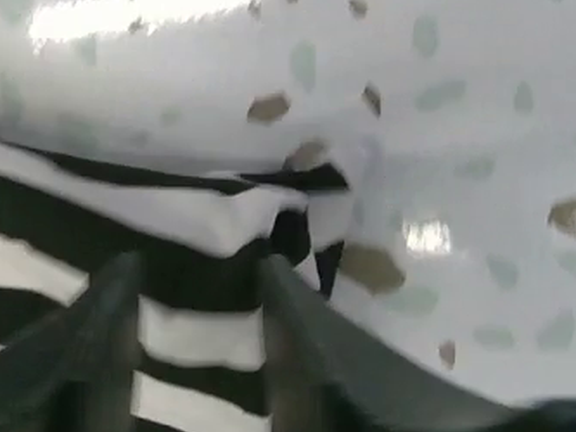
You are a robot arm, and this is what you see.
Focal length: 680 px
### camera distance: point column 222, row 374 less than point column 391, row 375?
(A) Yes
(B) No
(B) No

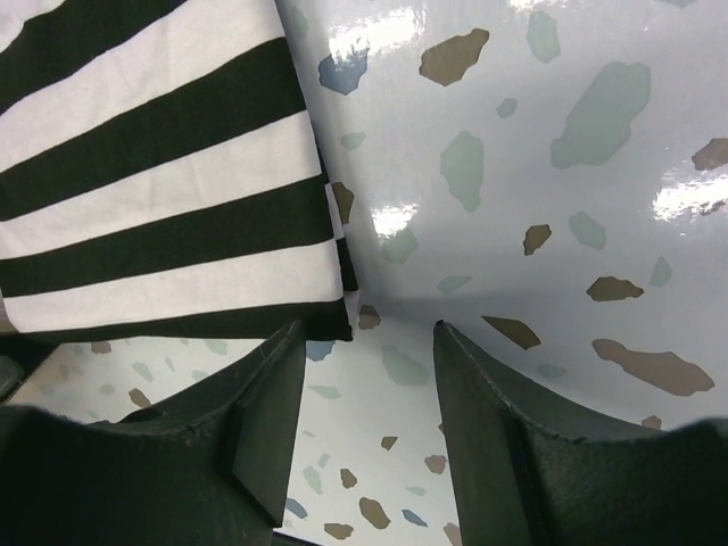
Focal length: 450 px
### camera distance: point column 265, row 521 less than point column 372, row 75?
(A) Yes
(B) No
(A) Yes

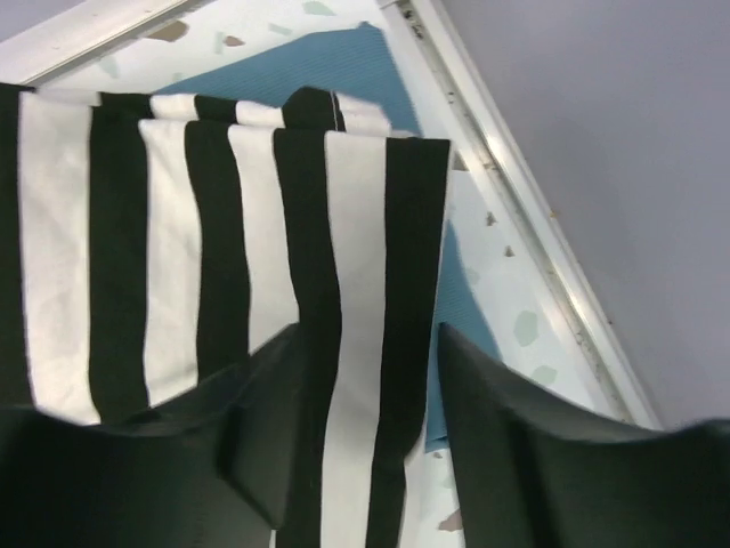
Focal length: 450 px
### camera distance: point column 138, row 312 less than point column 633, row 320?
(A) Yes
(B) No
(A) Yes

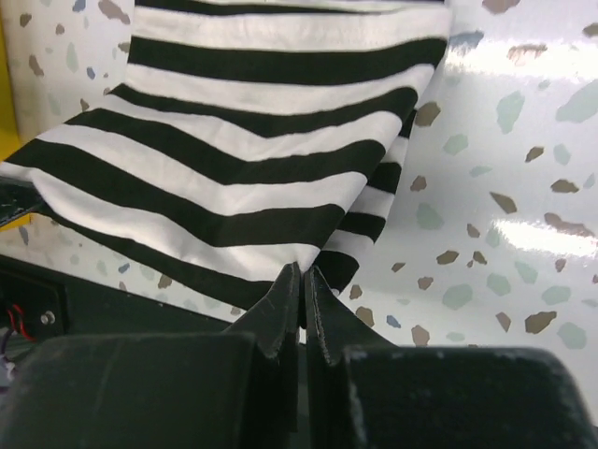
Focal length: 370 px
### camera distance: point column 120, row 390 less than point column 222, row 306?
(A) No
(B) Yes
(B) Yes

